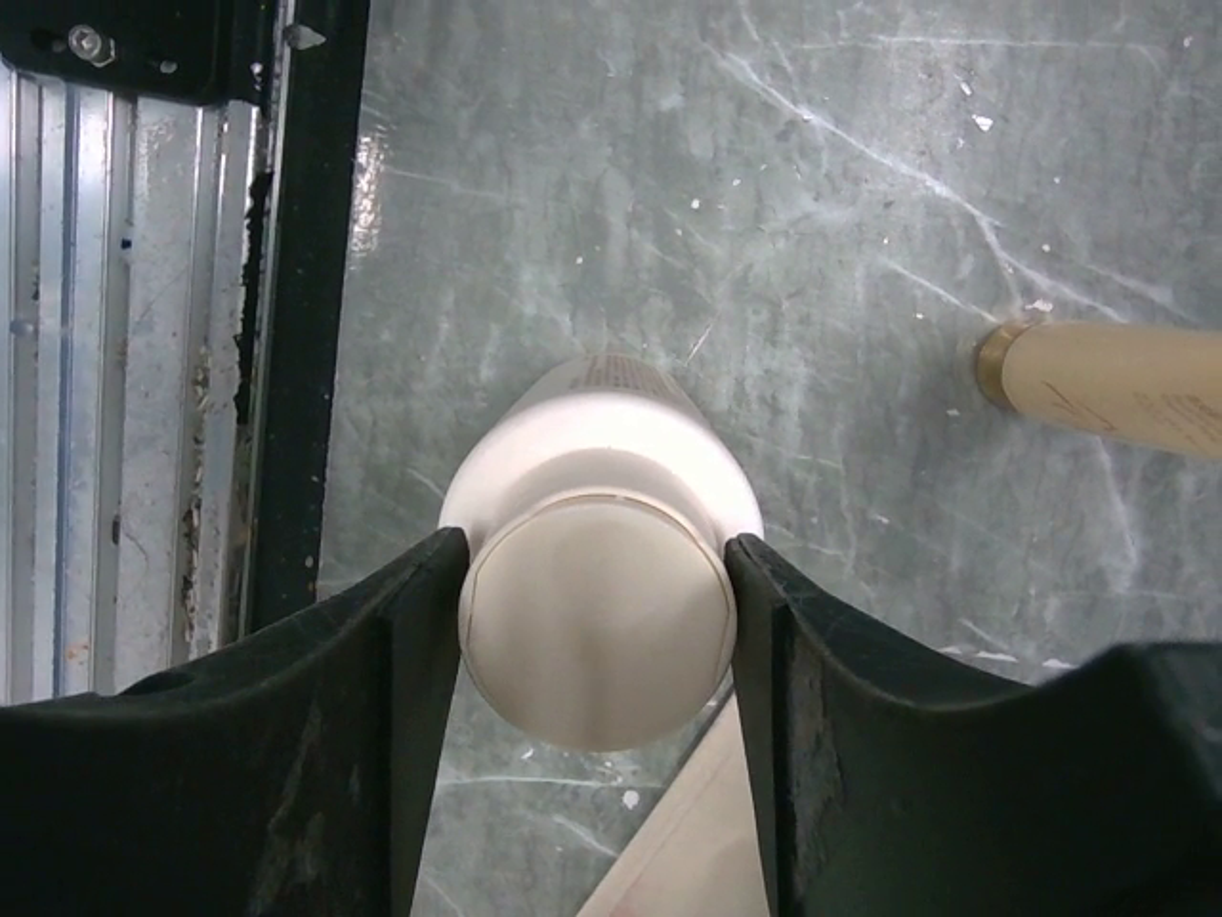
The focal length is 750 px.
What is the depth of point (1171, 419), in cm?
18.3
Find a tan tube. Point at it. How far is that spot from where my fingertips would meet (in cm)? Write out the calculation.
Where the fingertips would meet: at (609, 538), depth ≈ 14.9 cm
Tan tube: at (1131, 383), depth ≈ 18.7 cm
Ahead = object depth - fingertip depth = 18.7 - 14.9 = 3.8 cm
Right of the fingertips ≈ 13.0 cm
Down from the fingertips ≈ -3.4 cm
Distance = √(ahead² + right² + down²) = √(3.8² + 13.0² + (-3.4)²) = 14.0 cm
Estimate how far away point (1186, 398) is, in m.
0.172
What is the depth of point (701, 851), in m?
0.308
